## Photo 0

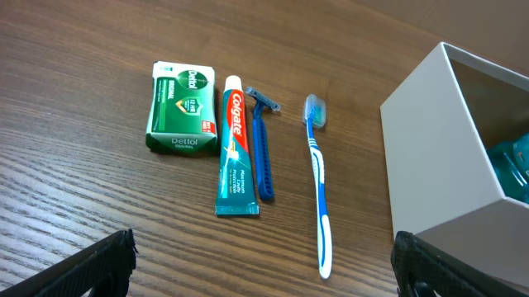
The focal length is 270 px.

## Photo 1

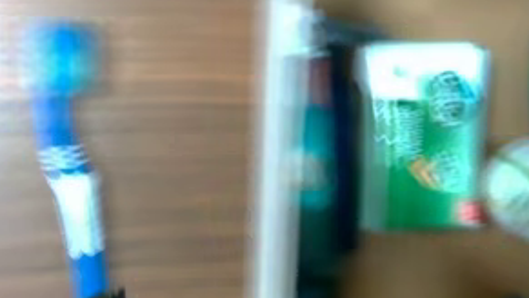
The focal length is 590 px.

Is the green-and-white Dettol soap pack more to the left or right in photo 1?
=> right
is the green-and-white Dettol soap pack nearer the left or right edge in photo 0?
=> left
